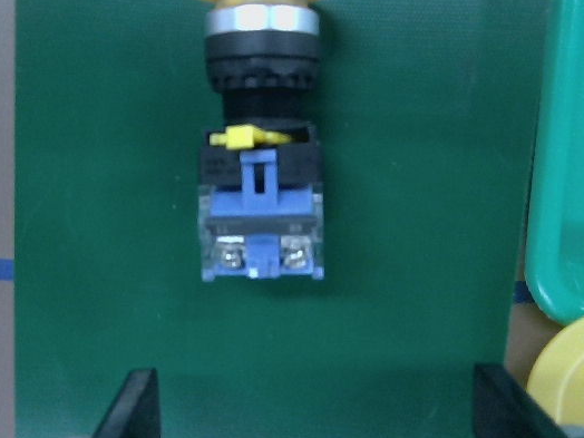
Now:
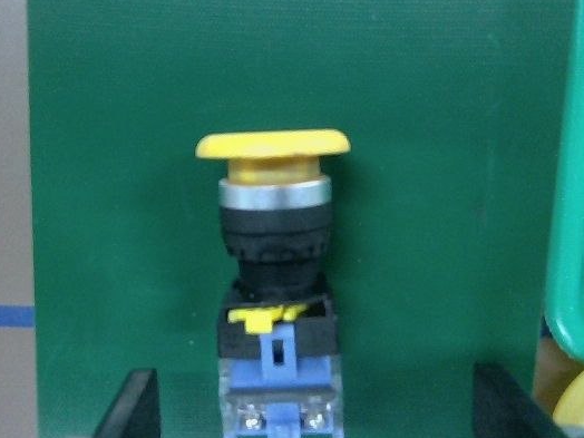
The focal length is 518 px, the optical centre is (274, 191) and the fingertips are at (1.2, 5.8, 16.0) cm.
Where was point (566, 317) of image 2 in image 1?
[546, 277]
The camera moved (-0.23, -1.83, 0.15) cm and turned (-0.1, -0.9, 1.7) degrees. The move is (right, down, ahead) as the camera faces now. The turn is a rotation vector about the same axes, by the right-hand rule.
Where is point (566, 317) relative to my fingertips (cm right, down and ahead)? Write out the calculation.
In image 1: (546, 277)
Lens distortion: small
Corrected for the turn = (546, 277) rotated by (0.1, 0.9, -1.7) degrees = (559, 269)
Shift in y = 269 − 317 = -48 px
Pixels from centre = 269 − 191 = 78 px
Depth = (focal length × move down − pixels from centre × move ahead) / shift = (518 × (-1.83) − 78 × 0.15) / (-48) = (-947.94 − 11.7) / (-48) = -959.64 / (-48) = 20.0 cm
Right of the camera = (x − centre x) × depth / focal length = (566 − 274) × 20.0 / 518 = 11.3 cm
Down from the camera = (y − centre y) × depth / focal length = (317 − 191) × 20.0 / 518 = 4.9 cm
From the fingertips = (right, down, depth) − fingertips = (11.3, 4.9, 20.0) − (1.2, 5.8, 16.0) = (10.1, -0.9, 4.0) cm
Is that point where the fingertips would close? no
